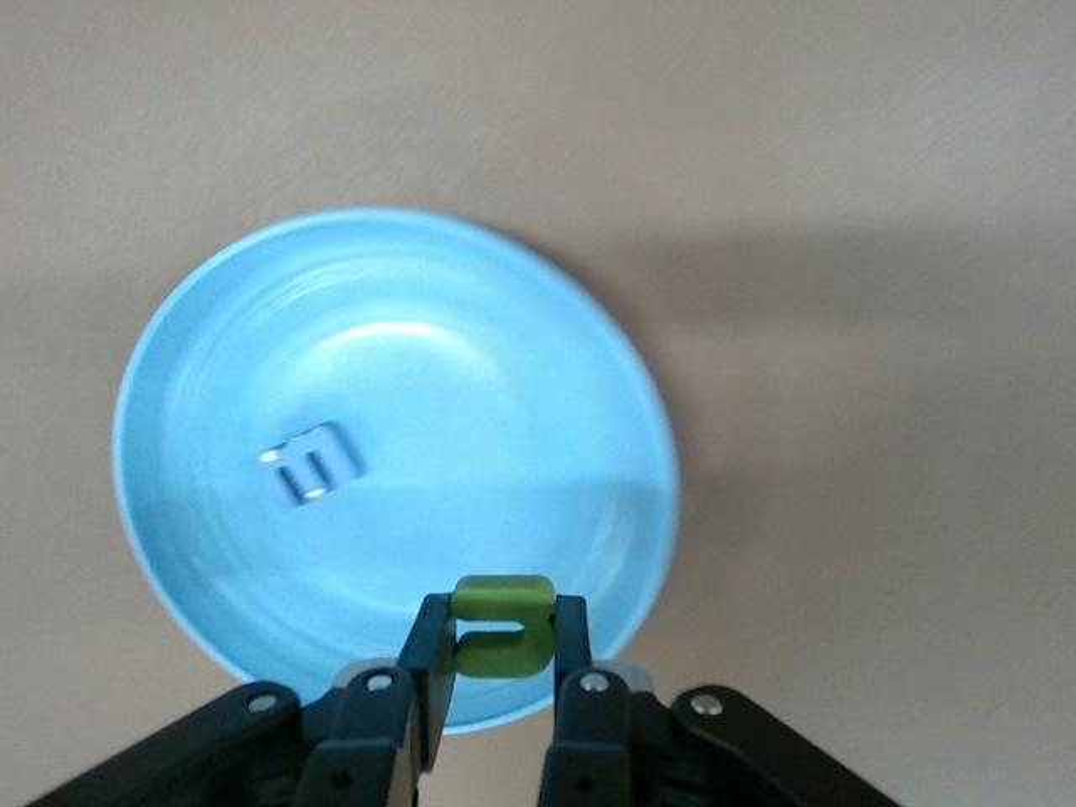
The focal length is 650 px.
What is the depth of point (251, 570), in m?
0.26
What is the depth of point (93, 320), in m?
0.24
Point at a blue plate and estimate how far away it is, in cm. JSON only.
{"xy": [375, 407], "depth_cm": 24.3}
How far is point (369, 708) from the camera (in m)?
0.11
